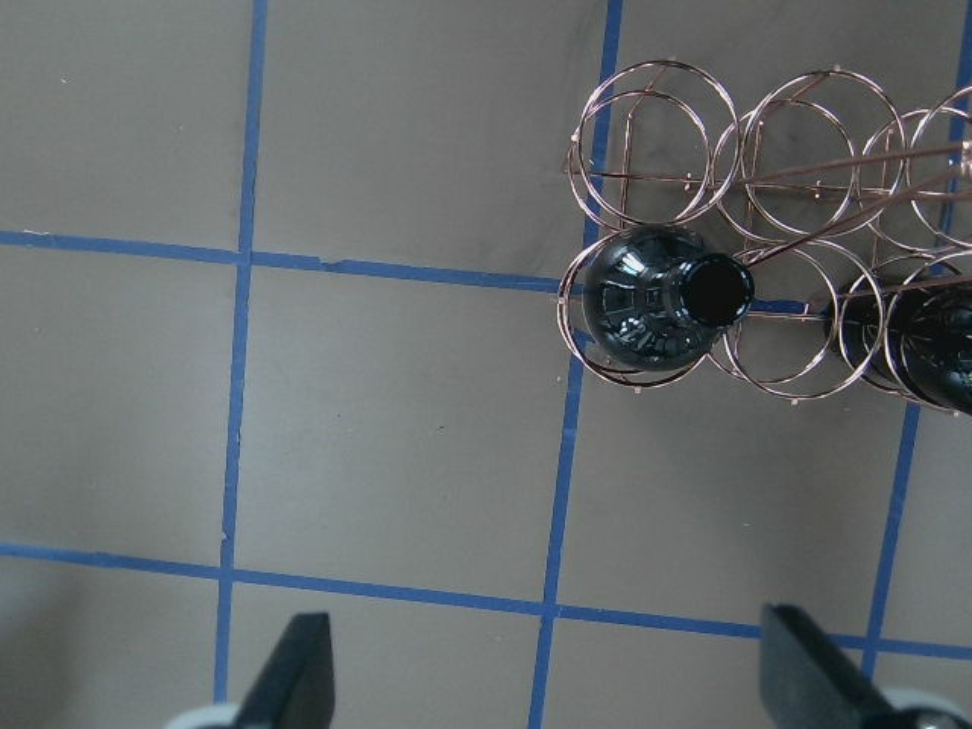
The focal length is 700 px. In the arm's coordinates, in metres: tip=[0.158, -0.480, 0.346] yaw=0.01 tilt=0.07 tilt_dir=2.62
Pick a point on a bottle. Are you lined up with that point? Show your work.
Bottle: at (662, 296)
Spot straight below the gripper: (535, 416)
Error right in the image ≈ 0.049 m
Error up in the image ≈ 0.078 m
Image right, in the arm's axes = (cos(yaw), sin(yaw)) = (cos(0.01), sin(0.01)) = (1.000, 0.010)
Image up, in the arm's axes = (-sin(yaw), cos(yaw)) = (-0.010, 1.000)
Move = error right · image right + error up · image up = 0.049 · (1.000, 0.010) + 0.078 · (-0.010, 1.000) = (0.048, 0.078) m
Target = tip + move = (0.158, -0.480) + (0.048, 0.078) = (0.206, -0.402) m
Length of the move = √(0.048² + 0.078²) = 0.092 m
Lined up (within 0.02 m)? 0.092 ≥ 0.02, so no
